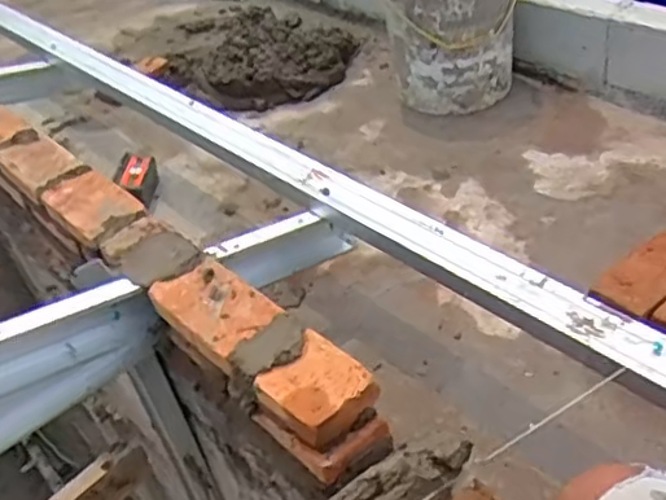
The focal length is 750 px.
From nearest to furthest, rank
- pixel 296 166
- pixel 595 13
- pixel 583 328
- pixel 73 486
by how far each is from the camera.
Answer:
pixel 583 328, pixel 296 166, pixel 595 13, pixel 73 486

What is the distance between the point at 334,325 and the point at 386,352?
112 mm

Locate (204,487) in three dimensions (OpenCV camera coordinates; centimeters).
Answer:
(-20.9, 38.7, 124.0)

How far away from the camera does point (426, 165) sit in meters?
1.500

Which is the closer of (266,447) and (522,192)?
(266,447)

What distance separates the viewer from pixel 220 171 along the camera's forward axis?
1.606 meters

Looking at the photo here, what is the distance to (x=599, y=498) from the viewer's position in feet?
2.066

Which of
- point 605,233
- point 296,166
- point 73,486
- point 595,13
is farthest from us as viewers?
point 73,486

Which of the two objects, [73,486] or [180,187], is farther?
[73,486]

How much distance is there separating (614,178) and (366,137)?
1.701ft

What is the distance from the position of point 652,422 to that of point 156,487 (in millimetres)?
1271

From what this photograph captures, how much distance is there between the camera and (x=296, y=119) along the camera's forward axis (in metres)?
1.683

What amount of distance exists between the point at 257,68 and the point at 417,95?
399 mm

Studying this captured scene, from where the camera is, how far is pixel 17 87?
6.949 feet

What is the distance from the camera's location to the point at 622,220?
1.298 m

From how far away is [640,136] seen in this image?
4.730 ft

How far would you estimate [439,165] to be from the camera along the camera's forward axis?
1502 mm

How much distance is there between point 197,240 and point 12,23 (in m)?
0.822

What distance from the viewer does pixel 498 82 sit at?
1.598 m

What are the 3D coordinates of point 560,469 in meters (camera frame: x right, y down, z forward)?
(0.289, 0.279, 0.938)

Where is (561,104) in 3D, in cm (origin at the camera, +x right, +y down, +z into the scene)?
(48.5, -30.9, 156.3)

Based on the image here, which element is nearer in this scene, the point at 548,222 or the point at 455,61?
the point at 548,222

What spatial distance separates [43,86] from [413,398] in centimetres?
152.0
